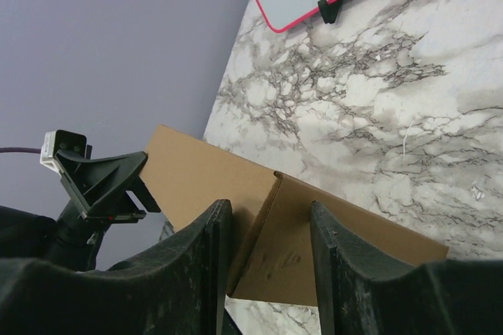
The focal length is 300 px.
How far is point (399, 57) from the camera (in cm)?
32.7
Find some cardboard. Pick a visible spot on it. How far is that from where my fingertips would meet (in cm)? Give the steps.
Where the fingertips would meet: pixel (272, 207), depth ≈ 14.9 cm
Cardboard: pixel (193, 174), depth ≈ 20.4 cm
Ahead = object depth - fingertip depth = 20.4 - 14.9 = 5.5 cm
Right of the fingertips ≈ -5.5 cm
Down from the fingertips ≈ -1.5 cm
Distance = sqrt(ahead^2 + right^2 + down^2) = sqrt(5.5^2 + (-5.5)^2 + (-1.5)^2) = 7.9 cm
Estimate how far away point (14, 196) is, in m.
0.600
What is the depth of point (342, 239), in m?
0.094
